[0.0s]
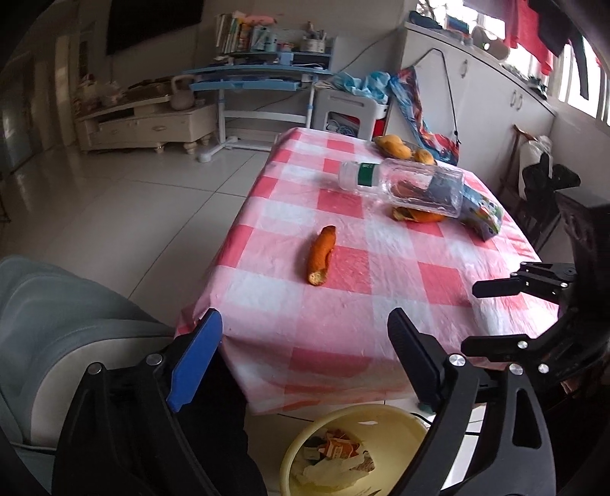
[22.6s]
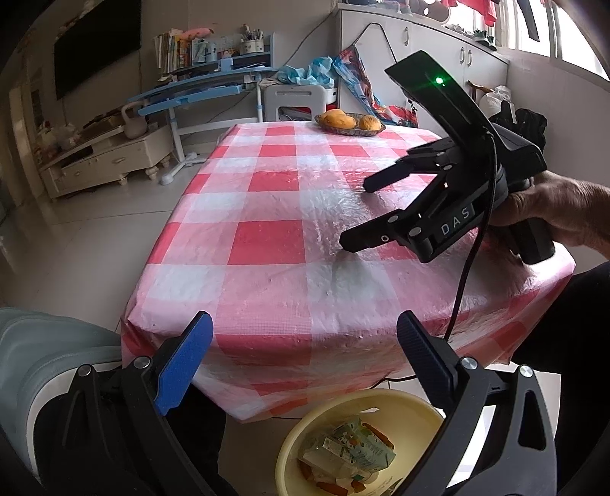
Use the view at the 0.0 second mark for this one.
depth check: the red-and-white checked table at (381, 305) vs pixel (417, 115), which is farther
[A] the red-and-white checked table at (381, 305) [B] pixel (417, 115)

[B]

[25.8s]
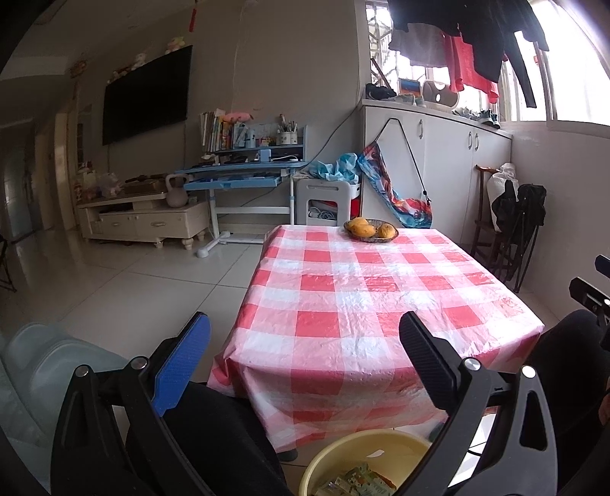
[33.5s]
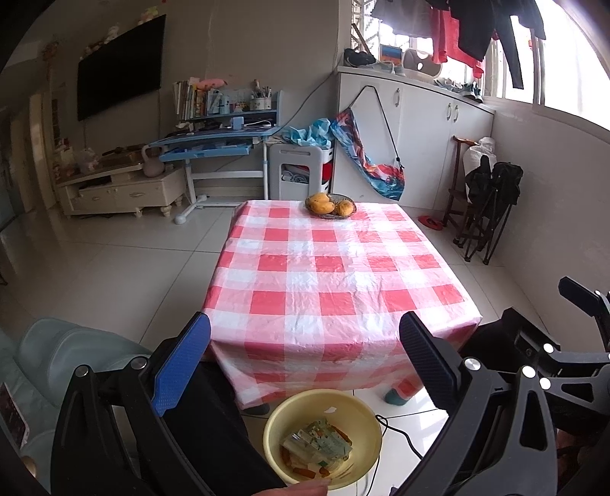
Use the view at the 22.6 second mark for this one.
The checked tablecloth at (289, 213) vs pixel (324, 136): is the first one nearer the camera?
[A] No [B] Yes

[B]

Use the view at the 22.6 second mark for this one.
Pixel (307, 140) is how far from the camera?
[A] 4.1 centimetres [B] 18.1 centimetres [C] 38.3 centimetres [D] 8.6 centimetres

[C]

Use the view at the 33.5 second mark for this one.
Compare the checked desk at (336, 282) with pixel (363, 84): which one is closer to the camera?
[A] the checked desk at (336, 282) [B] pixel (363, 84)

[A]

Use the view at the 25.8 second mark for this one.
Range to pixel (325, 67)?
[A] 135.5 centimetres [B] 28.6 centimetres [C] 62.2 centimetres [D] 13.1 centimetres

[A]

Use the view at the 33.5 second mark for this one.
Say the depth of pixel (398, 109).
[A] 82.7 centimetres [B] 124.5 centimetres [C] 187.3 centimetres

[B]

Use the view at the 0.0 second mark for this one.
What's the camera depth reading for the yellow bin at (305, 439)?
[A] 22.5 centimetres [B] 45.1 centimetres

[A]

